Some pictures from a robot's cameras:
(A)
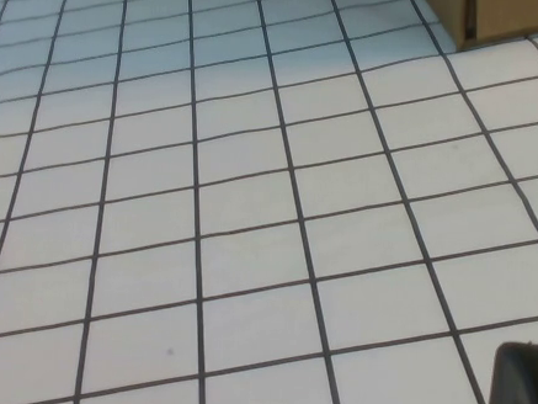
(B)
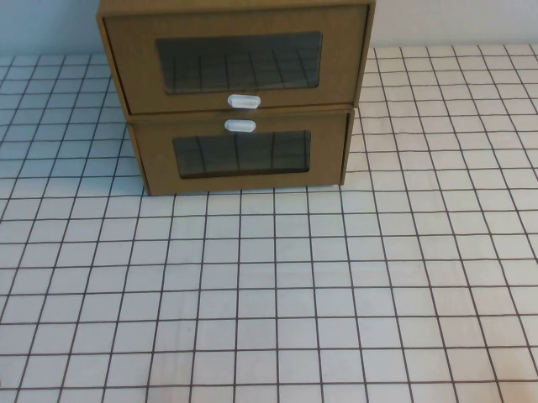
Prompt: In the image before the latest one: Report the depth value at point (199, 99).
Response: 41.6 centimetres

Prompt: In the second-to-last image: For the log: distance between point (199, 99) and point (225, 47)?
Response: 5.7 centimetres

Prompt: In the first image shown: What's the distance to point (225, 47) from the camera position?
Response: 45.7 centimetres

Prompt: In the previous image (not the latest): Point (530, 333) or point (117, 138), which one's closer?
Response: point (530, 333)

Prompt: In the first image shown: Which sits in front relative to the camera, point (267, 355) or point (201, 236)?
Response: point (267, 355)

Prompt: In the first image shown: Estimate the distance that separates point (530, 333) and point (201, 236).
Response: 14.2 centimetres

